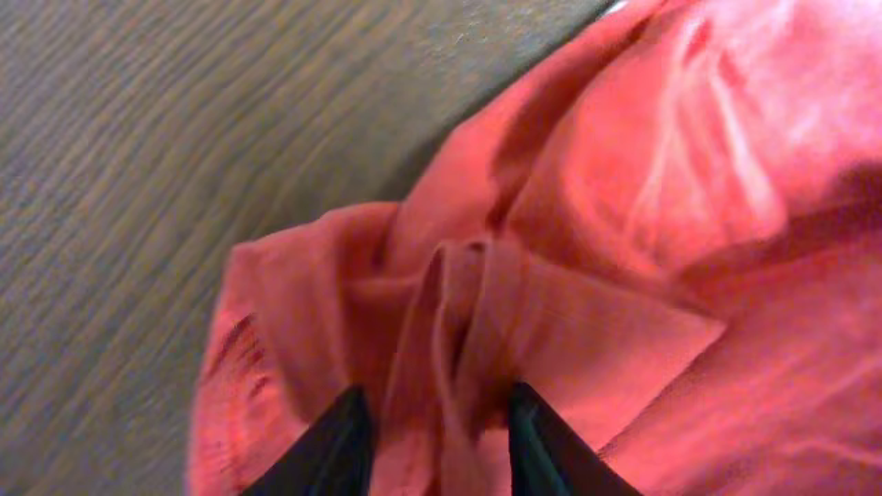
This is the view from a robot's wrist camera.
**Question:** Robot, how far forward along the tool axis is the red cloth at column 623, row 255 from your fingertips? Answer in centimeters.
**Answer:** Still 4.0 cm.

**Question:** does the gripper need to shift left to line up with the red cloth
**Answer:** no

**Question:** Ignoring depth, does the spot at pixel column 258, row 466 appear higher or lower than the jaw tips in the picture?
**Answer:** In the picture, the spot at pixel column 258, row 466 appears lower than the jaw tips.

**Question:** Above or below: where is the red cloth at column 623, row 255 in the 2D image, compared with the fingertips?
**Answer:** In the 2D image, the red cloth at column 623, row 255 is above the fingertips.

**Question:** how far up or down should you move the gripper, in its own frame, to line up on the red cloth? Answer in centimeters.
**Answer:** Jog 1.6 cm up.

